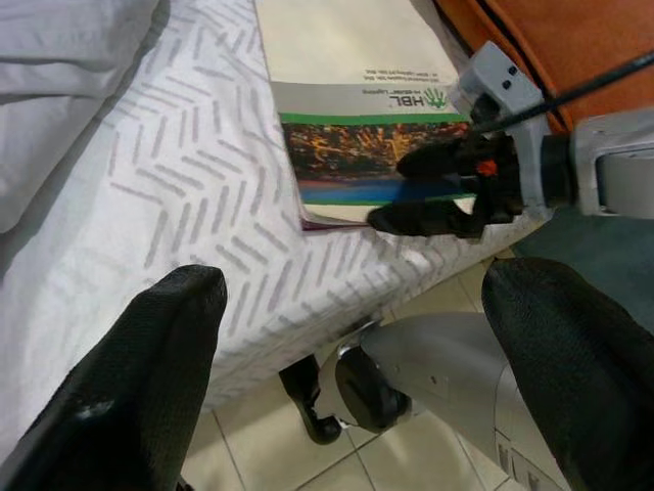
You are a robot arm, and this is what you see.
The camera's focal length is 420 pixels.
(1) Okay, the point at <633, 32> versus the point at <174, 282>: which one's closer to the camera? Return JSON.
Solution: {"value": "point at <174, 282>"}
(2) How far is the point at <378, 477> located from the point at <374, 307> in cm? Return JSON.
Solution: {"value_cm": 48.9}
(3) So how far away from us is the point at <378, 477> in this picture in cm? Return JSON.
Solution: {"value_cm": 72.3}
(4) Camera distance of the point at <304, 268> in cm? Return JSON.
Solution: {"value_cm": 30.7}
